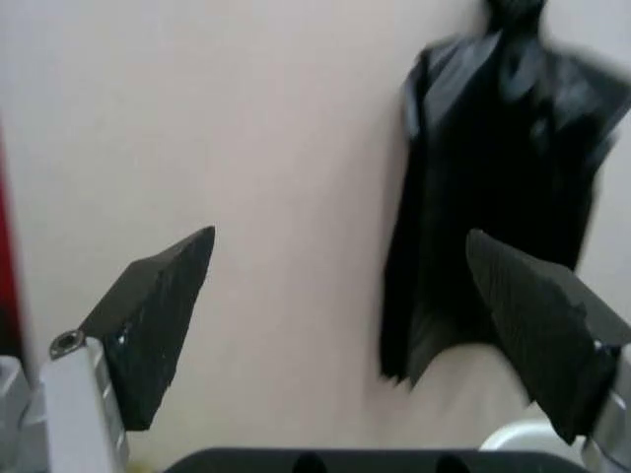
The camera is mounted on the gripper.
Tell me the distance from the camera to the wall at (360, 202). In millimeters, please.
444
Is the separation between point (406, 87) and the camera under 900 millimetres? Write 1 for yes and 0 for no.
1
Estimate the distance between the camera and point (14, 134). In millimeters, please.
359
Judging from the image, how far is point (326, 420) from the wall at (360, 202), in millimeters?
271
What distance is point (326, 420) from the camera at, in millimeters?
516
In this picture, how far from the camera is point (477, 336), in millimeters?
505
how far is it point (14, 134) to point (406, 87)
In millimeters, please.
452
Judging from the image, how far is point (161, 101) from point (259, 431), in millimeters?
381
